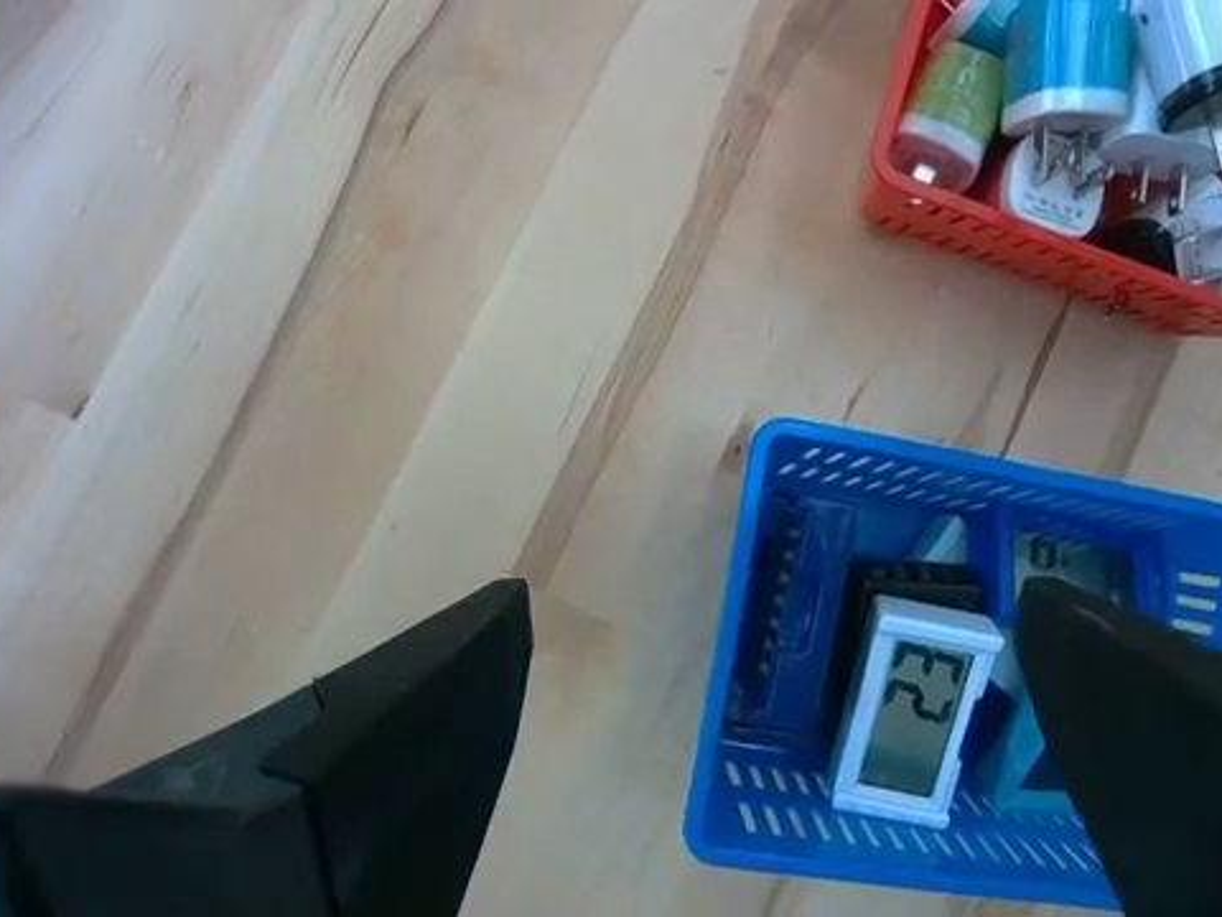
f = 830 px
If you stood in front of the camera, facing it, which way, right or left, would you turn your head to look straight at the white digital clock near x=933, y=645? left
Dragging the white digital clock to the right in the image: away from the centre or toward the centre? away from the centre
